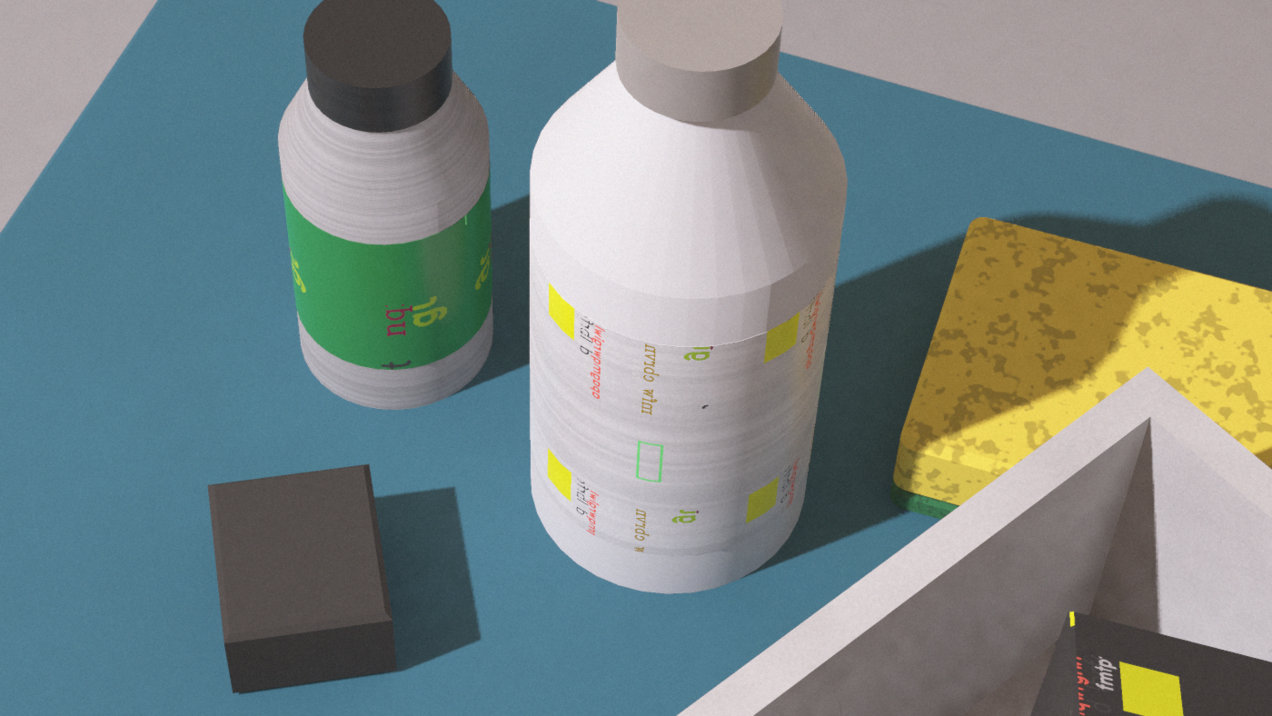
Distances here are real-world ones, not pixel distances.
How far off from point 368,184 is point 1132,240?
0.653 ft

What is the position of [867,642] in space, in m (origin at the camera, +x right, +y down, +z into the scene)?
(0.042, 0.052, 0.486)

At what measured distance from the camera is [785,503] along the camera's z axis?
0.568 m

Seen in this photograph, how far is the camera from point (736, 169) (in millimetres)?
487

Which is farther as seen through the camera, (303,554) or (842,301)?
(842,301)

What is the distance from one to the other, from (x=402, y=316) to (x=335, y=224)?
3.1cm

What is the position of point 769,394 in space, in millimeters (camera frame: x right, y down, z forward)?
(26, 7, 526)

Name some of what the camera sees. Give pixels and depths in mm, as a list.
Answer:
- bottle (680, 299): 494 mm

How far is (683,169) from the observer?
485 mm

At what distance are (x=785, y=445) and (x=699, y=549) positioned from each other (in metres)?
0.032

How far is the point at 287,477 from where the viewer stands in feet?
1.845

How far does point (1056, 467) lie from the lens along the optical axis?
1.657 feet

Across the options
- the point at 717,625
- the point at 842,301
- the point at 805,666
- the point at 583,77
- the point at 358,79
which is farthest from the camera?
the point at 583,77

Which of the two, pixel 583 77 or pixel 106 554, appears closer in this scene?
pixel 106 554

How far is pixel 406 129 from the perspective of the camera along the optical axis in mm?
541

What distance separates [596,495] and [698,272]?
0.255 ft

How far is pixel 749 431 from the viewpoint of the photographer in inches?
20.95

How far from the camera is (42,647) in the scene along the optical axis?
561 mm
